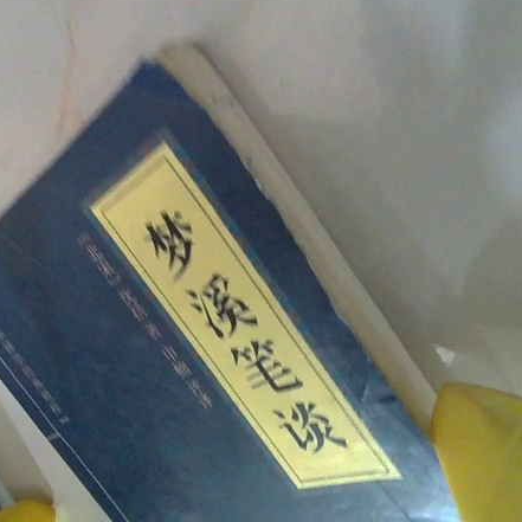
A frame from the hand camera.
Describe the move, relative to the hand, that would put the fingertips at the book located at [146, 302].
Estimate: 15 mm to the left, 6 mm up and 27 mm forward.

